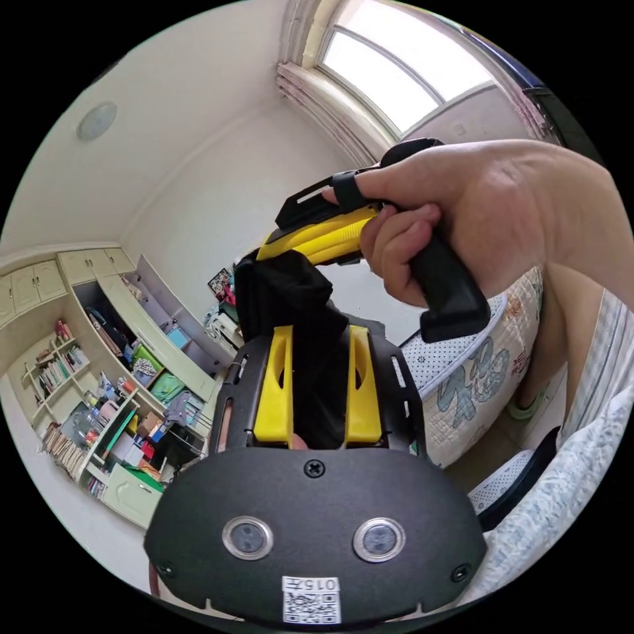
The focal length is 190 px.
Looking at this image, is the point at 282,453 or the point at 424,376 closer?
the point at 282,453

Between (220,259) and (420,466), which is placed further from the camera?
(220,259)

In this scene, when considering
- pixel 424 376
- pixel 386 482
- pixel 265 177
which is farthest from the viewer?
pixel 265 177

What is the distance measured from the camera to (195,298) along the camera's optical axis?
2121mm

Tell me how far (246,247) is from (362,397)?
2398 millimetres

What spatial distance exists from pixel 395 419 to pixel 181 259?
2.734m

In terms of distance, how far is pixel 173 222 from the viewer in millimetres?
1720

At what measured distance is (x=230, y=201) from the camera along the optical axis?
1813 mm

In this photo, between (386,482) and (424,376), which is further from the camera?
(424,376)

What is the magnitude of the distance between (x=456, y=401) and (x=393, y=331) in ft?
0.560

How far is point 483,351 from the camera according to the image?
0.746 feet

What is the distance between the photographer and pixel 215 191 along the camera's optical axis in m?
1.715

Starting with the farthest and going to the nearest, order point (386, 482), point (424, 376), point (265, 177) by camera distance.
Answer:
point (265, 177)
point (424, 376)
point (386, 482)

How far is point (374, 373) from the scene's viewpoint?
84 millimetres

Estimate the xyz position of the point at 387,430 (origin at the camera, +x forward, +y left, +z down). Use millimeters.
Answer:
(61, -25, 40)

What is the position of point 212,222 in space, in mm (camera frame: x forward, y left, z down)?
(1858, 1327, -1237)

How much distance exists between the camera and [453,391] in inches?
9.33

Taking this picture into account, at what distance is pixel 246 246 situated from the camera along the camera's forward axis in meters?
2.057

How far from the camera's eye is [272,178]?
179.8cm

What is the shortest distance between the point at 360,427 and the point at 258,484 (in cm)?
4.1

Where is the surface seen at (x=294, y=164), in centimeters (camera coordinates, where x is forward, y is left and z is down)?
(176.4, 32.1, -194.1)

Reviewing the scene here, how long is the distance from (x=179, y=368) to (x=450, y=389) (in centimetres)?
232.8

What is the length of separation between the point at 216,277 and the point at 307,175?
1.701m
